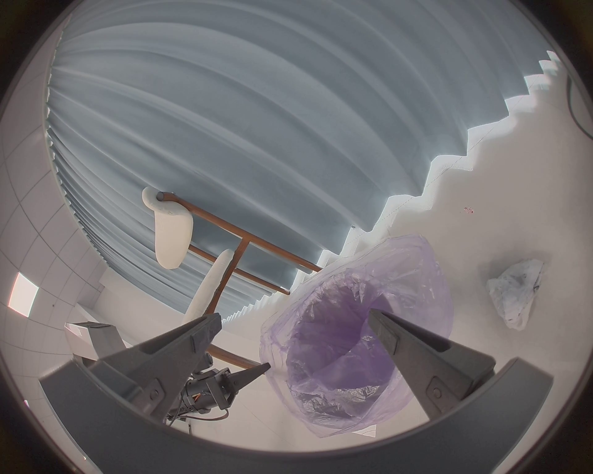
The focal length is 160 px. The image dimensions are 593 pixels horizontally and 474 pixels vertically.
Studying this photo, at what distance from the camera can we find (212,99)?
0.321 m

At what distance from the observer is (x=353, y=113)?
327 millimetres

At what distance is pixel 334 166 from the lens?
1.489 feet

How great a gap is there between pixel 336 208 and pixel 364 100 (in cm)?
33.8

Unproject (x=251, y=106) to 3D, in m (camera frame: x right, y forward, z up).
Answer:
(-0.123, 0.352, 0.361)

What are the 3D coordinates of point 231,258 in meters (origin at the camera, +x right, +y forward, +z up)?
(-0.211, 0.492, -0.068)

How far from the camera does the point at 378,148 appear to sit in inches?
14.67

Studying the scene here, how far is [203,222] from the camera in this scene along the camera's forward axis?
0.675 m

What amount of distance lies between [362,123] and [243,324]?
1712 millimetres

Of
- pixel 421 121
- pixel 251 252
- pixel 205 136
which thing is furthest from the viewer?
pixel 251 252

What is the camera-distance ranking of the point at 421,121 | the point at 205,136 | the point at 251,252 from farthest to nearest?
1. the point at 251,252
2. the point at 205,136
3. the point at 421,121

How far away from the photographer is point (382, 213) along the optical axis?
21.21 inches

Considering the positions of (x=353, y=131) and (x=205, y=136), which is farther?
(x=205, y=136)

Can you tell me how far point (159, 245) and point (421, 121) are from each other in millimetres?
1127

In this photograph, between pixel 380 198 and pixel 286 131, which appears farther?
pixel 380 198

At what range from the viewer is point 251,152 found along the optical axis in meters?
0.410

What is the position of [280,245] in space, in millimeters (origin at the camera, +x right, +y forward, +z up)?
(-70, 711, -34)

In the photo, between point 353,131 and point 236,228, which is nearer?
point 353,131

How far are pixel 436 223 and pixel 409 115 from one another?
0.310 meters

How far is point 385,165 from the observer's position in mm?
406

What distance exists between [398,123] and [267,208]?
498 mm

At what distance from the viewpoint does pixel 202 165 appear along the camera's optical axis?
468 millimetres

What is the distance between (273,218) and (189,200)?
37.6 centimetres
